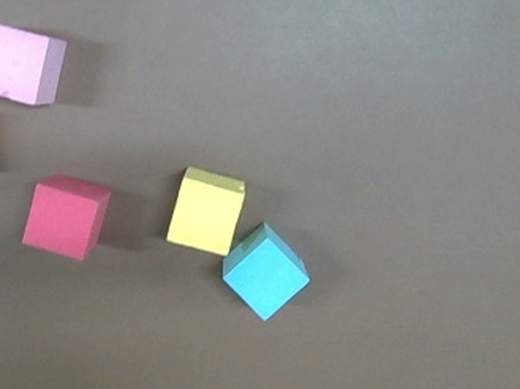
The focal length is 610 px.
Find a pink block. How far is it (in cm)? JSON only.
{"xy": [70, 204], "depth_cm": 56.4}
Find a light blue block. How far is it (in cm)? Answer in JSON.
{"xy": [266, 274], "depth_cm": 57.1}
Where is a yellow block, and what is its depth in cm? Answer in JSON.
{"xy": [211, 200], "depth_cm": 56.0}
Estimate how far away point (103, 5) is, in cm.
58.8
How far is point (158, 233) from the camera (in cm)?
62.9
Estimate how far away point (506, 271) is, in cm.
62.6
